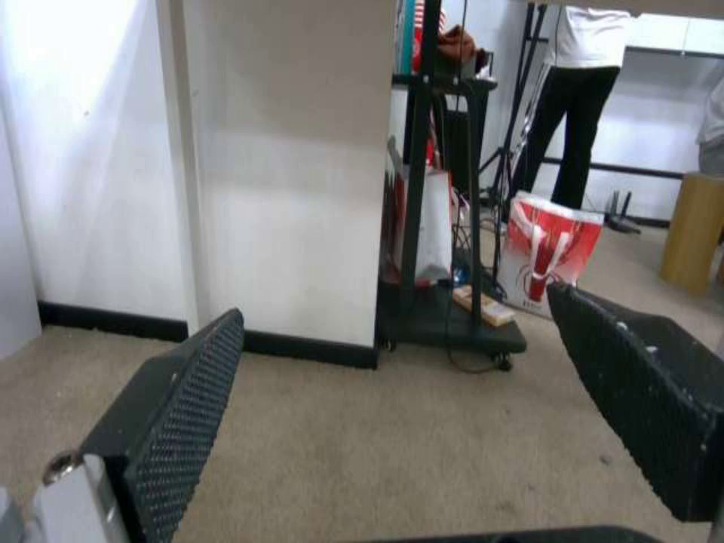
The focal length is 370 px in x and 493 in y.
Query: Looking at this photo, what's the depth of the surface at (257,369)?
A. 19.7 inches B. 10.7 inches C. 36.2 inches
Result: C
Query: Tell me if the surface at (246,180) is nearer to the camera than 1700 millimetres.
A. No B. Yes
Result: B
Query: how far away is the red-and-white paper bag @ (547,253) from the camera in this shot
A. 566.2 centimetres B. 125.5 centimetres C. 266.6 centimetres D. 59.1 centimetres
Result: B
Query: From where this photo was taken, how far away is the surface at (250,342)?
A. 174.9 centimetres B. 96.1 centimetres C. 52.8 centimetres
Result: B
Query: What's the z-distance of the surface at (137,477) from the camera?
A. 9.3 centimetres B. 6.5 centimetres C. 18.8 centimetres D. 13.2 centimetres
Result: B
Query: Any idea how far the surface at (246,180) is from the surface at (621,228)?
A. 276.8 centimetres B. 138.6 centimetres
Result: A
